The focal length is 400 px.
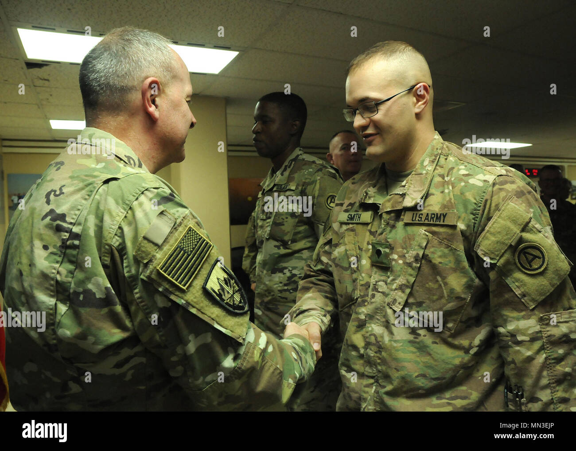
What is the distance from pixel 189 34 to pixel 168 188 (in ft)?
7.46

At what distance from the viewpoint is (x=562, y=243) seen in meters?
3.32

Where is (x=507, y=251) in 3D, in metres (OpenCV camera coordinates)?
(0.56, 0.07, 1.03)

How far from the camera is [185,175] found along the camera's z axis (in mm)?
4102

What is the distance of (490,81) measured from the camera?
388 cm

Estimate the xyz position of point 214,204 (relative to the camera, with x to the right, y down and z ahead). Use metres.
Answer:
(-0.78, -0.22, 4.24)

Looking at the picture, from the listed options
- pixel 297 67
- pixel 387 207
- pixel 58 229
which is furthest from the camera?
pixel 297 67

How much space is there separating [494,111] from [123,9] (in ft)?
14.7

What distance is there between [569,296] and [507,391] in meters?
0.30

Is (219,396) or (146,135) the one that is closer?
(219,396)

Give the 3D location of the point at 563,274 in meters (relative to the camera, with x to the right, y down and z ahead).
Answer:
(0.69, 0.12, 1.01)

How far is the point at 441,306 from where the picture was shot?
1.10 m

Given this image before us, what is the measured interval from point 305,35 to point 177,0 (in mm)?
889

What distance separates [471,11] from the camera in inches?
99.1

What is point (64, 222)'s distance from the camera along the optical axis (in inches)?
31.2

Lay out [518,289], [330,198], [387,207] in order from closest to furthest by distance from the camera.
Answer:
[518,289]
[387,207]
[330,198]

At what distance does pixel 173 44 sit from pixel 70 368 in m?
2.60

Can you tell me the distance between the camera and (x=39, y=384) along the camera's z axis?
2.81 feet

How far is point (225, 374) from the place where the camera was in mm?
823

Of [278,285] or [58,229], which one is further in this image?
[278,285]

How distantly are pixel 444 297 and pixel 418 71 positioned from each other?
69cm

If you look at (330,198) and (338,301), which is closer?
(338,301)

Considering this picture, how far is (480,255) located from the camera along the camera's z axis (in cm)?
104
